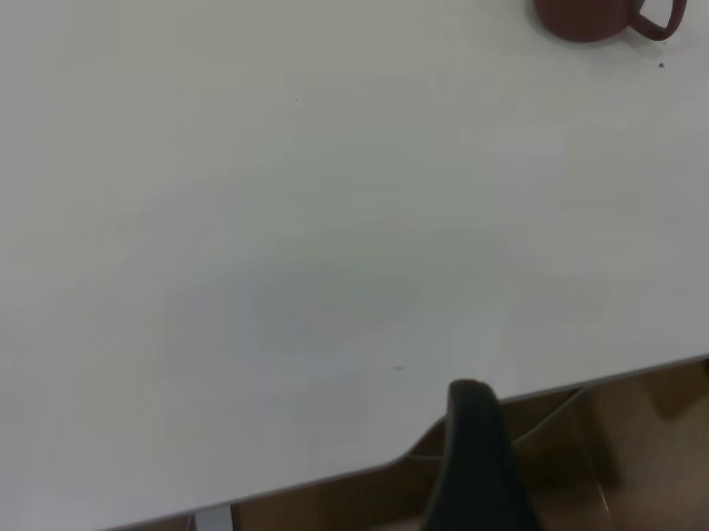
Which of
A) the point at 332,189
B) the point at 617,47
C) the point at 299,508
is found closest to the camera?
the point at 332,189

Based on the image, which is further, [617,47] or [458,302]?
[617,47]

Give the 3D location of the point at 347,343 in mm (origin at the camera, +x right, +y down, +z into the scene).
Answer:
(-11, 50, 481)

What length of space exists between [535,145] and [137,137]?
32.2 cm

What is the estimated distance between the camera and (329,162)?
544 mm

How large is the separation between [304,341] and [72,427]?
16.6 centimetres

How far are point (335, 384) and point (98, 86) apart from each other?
33.1 centimetres

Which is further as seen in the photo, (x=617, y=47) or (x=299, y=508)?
(x=299, y=508)

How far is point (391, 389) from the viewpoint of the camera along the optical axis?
467 mm

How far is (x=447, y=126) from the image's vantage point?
1.820 feet

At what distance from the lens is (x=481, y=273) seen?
50.0 cm

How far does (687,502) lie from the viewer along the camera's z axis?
1.356 m

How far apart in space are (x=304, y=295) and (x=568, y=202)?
0.215 metres

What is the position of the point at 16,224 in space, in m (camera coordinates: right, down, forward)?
(-0.267, -0.038, 0.528)

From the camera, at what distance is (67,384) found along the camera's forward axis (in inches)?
18.74

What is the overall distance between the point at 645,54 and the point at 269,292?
1.231 feet

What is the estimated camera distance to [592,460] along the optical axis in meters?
1.399

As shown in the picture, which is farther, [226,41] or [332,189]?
[226,41]

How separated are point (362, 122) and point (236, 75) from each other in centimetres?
11.8

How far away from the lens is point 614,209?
1.701 feet

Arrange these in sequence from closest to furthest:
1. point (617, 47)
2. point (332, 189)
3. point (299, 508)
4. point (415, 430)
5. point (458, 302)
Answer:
point (415, 430) → point (458, 302) → point (332, 189) → point (617, 47) → point (299, 508)

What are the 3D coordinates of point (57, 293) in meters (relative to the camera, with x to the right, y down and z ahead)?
(-0.224, 0.015, 0.504)

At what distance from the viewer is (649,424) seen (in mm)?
1428
